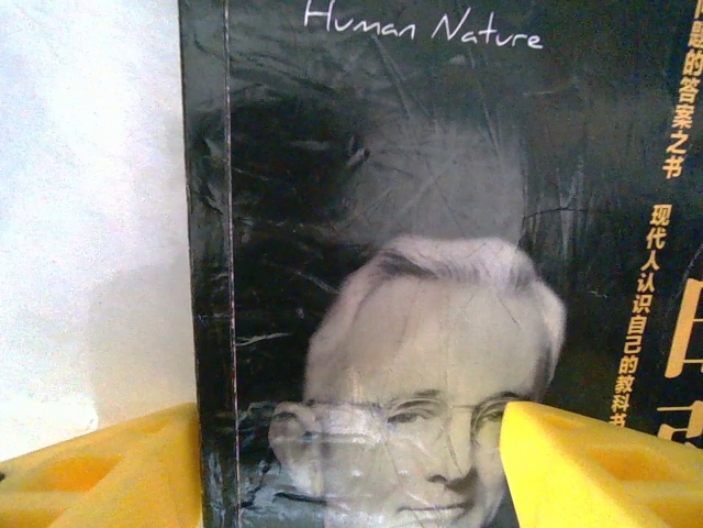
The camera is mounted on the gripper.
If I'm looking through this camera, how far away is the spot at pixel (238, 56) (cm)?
About 6.5 cm from the camera.

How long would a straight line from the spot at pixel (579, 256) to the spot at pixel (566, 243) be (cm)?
My estimate is 0.4 cm.

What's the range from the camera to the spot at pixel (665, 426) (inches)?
Close to 4.0 in.

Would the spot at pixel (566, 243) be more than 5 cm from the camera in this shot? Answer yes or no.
Yes

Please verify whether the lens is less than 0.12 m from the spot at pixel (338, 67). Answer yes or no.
Yes

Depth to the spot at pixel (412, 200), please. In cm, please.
Close to 7.5 cm.

